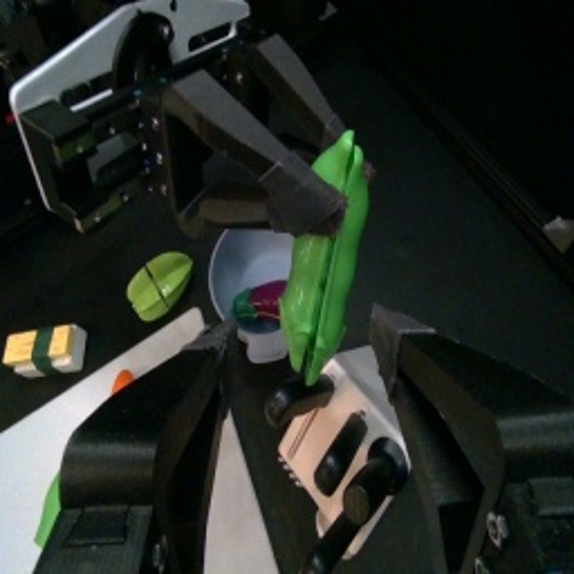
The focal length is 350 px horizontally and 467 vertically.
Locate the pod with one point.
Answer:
(319,258)

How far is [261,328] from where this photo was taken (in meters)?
0.400

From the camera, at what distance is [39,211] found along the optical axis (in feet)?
1.789

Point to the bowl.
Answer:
(234, 276)
